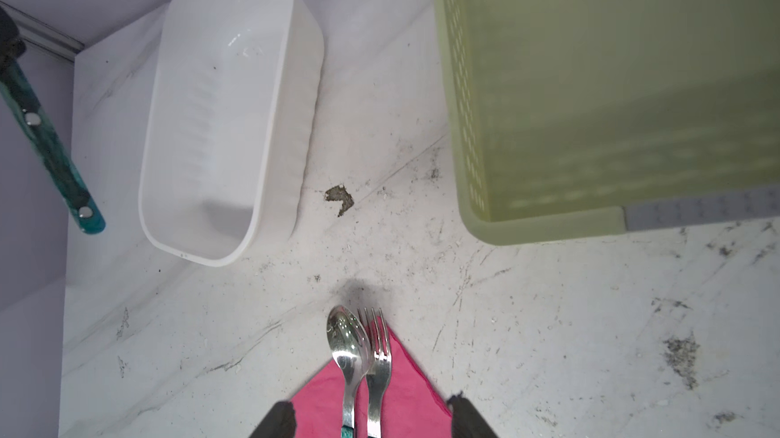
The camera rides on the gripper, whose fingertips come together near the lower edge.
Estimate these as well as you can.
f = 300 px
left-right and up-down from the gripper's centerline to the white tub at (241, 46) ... 5 inches to the left / 5 inches up
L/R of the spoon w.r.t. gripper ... left
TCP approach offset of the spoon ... 5 inches
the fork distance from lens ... 10 inches
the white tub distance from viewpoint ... 13 inches
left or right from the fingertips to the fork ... right
